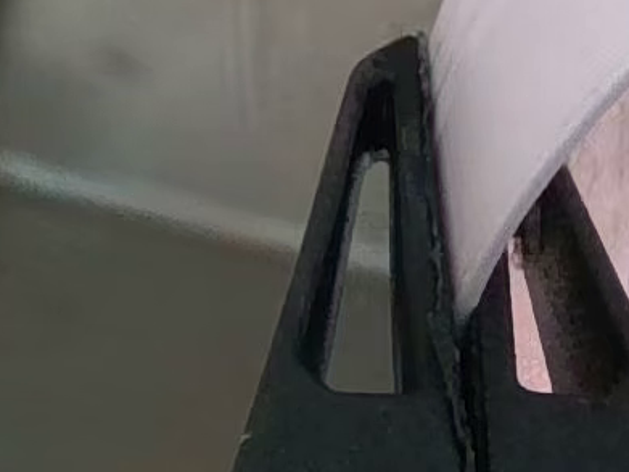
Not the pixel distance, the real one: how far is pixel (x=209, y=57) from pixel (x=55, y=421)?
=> About 162 mm.
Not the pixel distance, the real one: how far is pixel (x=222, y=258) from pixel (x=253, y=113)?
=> About 59 mm.
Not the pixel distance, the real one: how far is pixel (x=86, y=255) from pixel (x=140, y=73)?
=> About 74 mm.
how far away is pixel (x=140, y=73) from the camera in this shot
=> 406 mm.
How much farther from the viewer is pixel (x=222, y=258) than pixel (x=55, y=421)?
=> Pixel (x=222, y=258) sits 107 mm further back.
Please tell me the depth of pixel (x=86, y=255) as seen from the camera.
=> Close to 387 mm.
